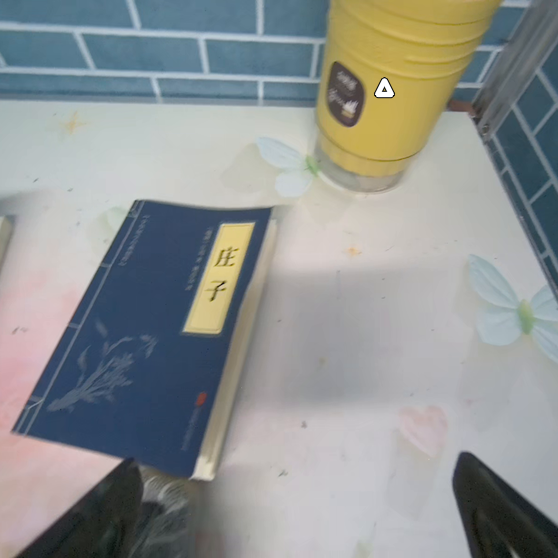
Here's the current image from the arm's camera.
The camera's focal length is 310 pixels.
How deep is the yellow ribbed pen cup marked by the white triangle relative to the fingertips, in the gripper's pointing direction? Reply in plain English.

20.1 cm in the pointing direction.

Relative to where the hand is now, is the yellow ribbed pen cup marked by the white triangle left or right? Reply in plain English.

I'd say right.

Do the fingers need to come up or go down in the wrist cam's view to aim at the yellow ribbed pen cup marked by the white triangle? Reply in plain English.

The answer is up.

